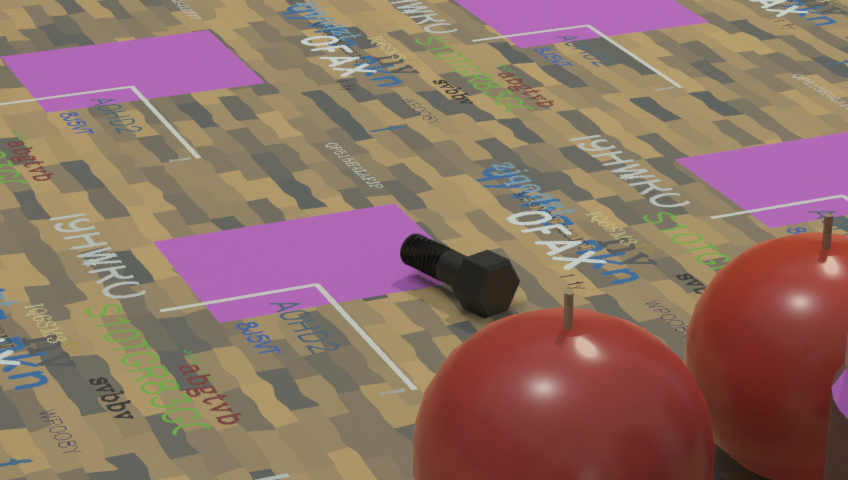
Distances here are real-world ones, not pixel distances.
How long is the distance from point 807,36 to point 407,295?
1.067 feet

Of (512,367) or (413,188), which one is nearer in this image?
(512,367)

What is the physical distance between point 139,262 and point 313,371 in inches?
4.15

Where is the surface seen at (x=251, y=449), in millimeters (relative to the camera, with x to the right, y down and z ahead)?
(-52, 63, 763)

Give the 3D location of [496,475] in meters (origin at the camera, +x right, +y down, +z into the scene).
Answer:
(0.019, 0.060, 0.649)

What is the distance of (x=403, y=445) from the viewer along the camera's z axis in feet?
2.515

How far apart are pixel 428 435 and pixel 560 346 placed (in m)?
0.042

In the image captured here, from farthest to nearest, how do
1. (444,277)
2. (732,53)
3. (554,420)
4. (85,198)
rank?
(732,53) → (85,198) → (444,277) → (554,420)

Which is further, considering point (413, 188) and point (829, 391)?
point (413, 188)

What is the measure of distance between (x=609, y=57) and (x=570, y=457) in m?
0.466

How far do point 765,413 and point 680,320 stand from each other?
139 millimetres

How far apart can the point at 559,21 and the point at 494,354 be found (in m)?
0.486

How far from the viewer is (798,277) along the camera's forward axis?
71.6 centimetres

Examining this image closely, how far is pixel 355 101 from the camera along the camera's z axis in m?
1.036

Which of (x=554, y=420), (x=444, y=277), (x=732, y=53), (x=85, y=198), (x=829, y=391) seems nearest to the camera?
(x=554, y=420)

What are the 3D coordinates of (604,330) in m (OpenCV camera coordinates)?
(0.048, 0.024, 0.670)

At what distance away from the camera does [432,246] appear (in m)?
0.866

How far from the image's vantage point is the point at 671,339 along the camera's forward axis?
2.742 ft

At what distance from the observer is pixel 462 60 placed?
1083 millimetres

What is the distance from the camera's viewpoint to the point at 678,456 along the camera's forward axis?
0.656 metres

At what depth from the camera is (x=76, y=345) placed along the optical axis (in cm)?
82.7

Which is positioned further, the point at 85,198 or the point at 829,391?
the point at 85,198

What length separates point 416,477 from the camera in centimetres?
67.9
